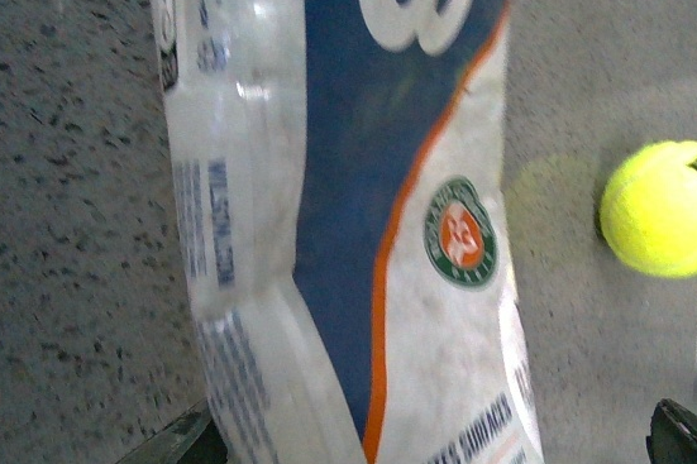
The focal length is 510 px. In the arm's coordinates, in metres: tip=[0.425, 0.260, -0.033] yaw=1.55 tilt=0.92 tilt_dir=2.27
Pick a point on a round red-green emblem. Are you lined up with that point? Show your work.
Round red-green emblem: at (459, 233)
Going straight down, the gripper lands at: (429, 410)
Offset right in the picture ≈ 0.016 m
Offset up in the picture ≈ 0.037 m
Picture right, in the arm's axes = (cos(yaw), sin(yaw)) = (cos(1.55), sin(1.55)) = (0.021, 1.000)
Picture up, in the arm's axes = (-sin(yaw), cos(yaw)) = (-1.000, 0.021)
Move = offset right * picture right + offset up * picture up = 0.016 * (0.021, 1.000) + 0.037 * (-1.000, 0.021) = (-0.037, 0.017) m
Target = tip + move = (0.425, 0.260) + (-0.037, 0.017) = (0.388, 0.277) m
Distance to move = sqrt((-0.037)^2 + 0.017^2) = 0.041 m
Lined up (within 0.02 m)? 0.041 >= 0.02, so no
